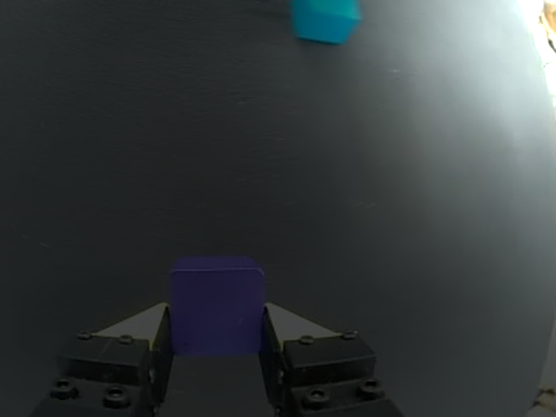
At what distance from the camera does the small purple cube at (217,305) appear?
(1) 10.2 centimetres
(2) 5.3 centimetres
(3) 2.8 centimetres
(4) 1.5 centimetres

1

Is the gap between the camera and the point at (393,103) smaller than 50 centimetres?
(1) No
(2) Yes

2

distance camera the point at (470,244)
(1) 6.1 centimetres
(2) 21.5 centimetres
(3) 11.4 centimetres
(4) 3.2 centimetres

2

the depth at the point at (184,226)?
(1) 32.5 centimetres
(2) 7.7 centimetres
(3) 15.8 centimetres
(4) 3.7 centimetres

3

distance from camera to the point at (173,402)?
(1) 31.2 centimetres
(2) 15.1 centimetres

2

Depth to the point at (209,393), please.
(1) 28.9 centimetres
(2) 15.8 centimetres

2

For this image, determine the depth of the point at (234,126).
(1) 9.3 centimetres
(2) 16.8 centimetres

2

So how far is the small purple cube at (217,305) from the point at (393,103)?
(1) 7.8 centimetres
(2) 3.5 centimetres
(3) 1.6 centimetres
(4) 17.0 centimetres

4

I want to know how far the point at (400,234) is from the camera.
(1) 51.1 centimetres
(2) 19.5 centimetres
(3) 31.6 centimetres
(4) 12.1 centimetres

2

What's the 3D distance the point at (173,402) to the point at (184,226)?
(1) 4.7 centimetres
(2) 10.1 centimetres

2

